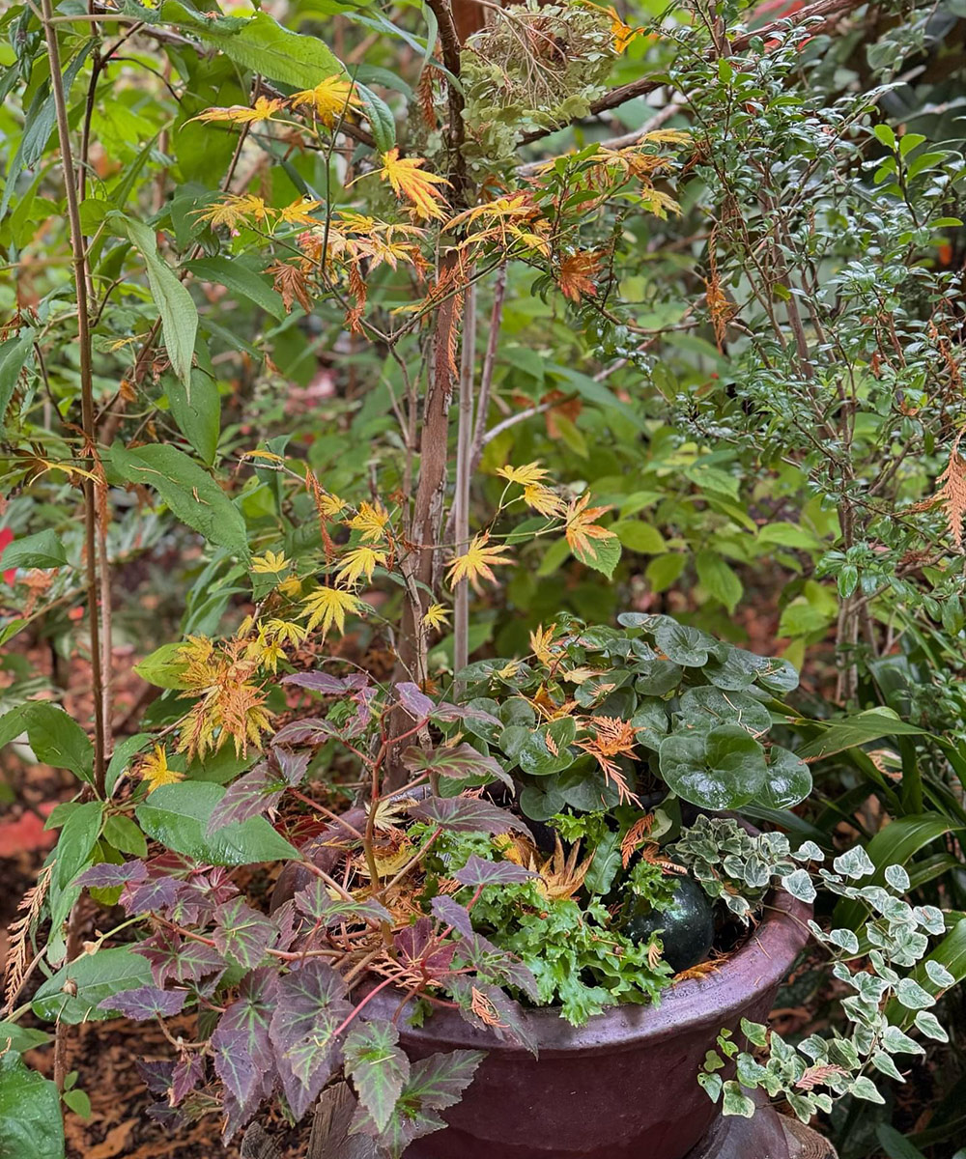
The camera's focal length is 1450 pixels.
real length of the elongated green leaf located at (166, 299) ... 15.5 cm
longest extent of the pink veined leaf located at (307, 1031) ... 12.4 cm
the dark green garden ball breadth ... 8.6 cm
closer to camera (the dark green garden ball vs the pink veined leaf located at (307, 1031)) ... The pink veined leaf
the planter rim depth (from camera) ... 121.5 cm
